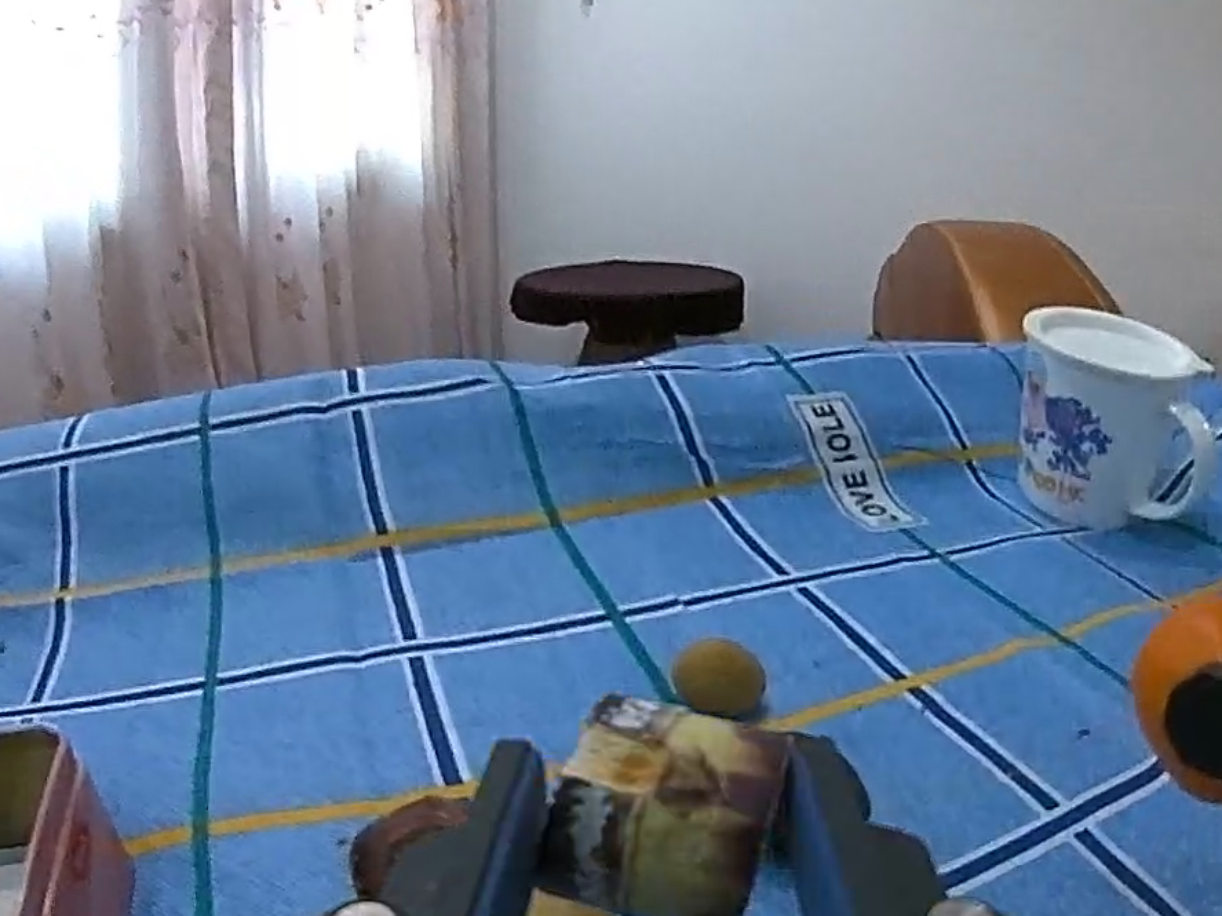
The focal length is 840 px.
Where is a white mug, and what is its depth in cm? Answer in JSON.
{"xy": [1104, 382], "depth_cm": 35.8}
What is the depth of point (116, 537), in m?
0.33
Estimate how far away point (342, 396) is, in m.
0.38
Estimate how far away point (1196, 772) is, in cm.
12.1
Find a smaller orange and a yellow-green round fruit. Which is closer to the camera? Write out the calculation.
Smaller orange: at (1211, 631), depth ≈ 12.7 cm
Yellow-green round fruit: at (714, 675), depth ≈ 26.2 cm
Comparison: 12.7 < 26.2
Closer to the camera: smaller orange
